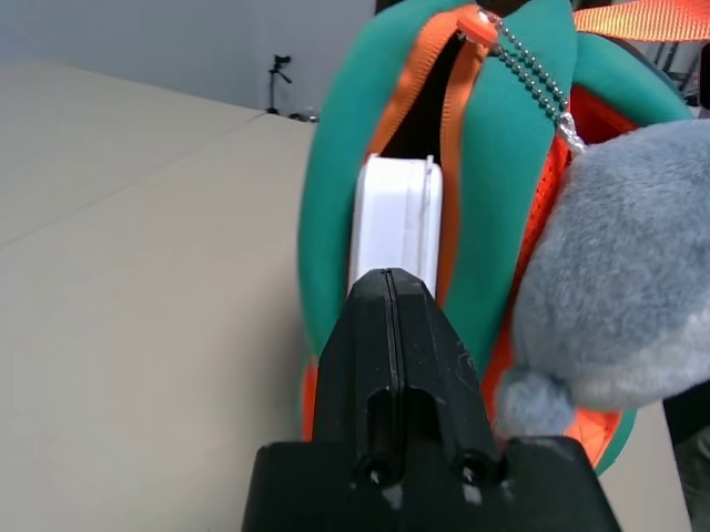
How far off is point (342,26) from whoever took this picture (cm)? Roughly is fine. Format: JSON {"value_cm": 236}
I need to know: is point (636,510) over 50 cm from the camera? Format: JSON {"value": false}
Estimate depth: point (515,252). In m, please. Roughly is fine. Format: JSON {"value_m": 0.15}
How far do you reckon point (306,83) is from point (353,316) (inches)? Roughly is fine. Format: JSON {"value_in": 110}
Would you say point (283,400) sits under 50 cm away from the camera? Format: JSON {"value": true}
